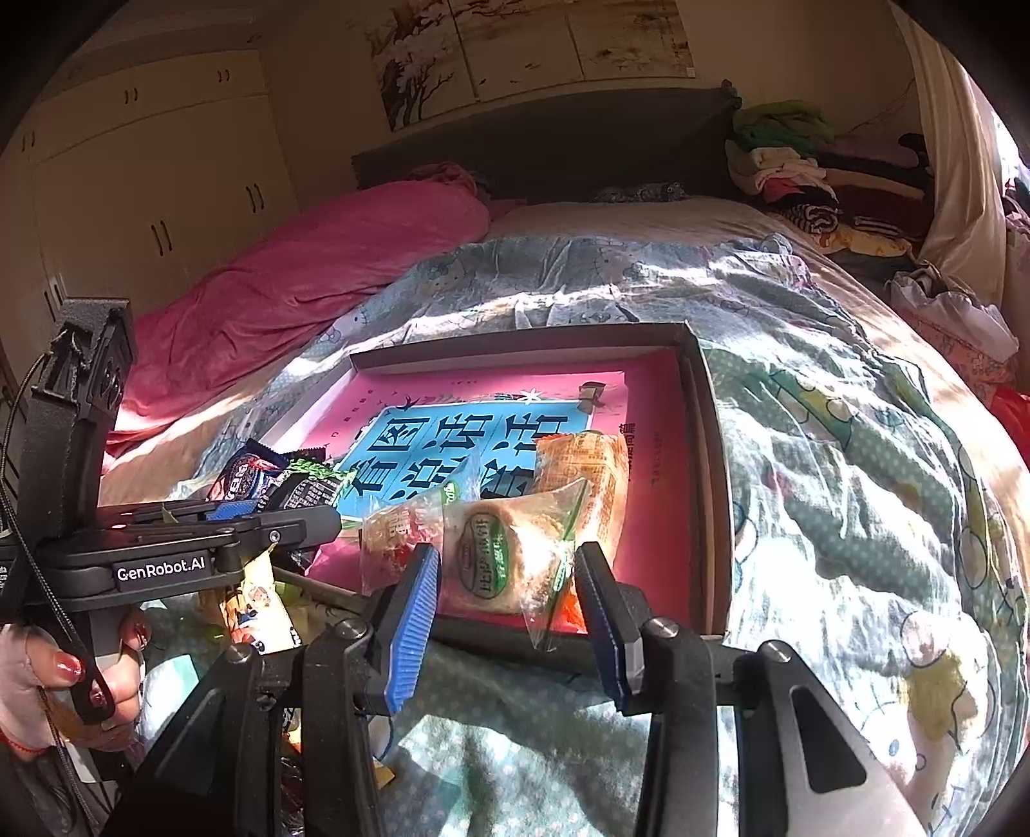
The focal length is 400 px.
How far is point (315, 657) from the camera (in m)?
0.063
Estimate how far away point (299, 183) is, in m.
2.087
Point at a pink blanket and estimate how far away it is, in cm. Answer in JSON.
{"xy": [338, 253], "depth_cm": 67.3}
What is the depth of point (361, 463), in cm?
25.7
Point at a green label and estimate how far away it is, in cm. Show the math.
Position in the image: (484, 553)
Opposite edges: (483, 597), (485, 513)
Apparent span = √((485 - 483)² + (597 - 513)²) = 84 px
True span ≈ 2.5 cm
Depth = focal length · true span / apparent span = 400 · 2.5 / 84 = 11.9 cm
